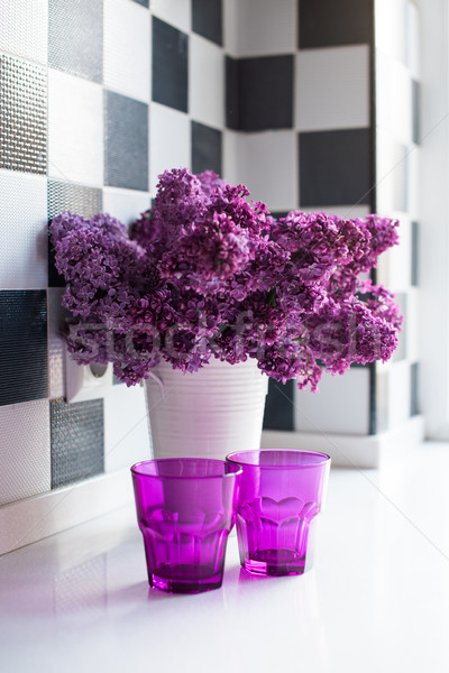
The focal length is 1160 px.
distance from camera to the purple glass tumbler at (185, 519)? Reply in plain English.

From where the picture was taken, the purple glass tumbler at (185, 519) is about 950 mm away.

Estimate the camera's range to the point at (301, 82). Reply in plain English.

The depth at the point at (301, 82) is 1470 mm.

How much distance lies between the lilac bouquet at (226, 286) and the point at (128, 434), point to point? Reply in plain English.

As the crow flies, the lilac bouquet at (226, 286) to the point at (128, 434) is 303 mm.

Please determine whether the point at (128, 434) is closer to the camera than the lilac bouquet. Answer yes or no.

No

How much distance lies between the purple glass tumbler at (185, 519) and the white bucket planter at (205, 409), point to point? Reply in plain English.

A string stretched from the purple glass tumbler at (185, 519) to the white bucket planter at (205, 409) would measure 169 mm.

